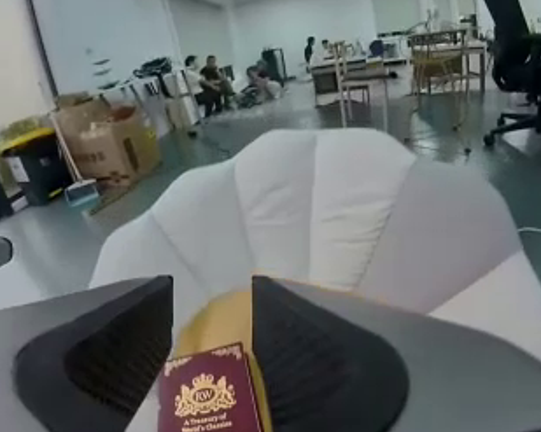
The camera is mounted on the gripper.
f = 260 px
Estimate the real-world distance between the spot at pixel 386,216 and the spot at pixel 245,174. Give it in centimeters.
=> The straight-line distance between the spot at pixel 386,216 and the spot at pixel 245,174 is 36.6 cm.
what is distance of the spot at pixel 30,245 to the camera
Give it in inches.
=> From the viewpoint of this photo, the spot at pixel 30,245 is 50.4 in away.
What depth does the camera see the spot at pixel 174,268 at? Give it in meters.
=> The camera sees the spot at pixel 174,268 at a depth of 0.631 m.
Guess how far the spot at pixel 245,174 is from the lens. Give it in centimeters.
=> In this image, the depth of the spot at pixel 245,174 is roughly 72.0 cm.
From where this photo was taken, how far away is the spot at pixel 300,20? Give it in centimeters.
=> From the viewpoint of this photo, the spot at pixel 300,20 is 530.8 cm away.
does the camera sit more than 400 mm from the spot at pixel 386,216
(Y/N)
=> Y
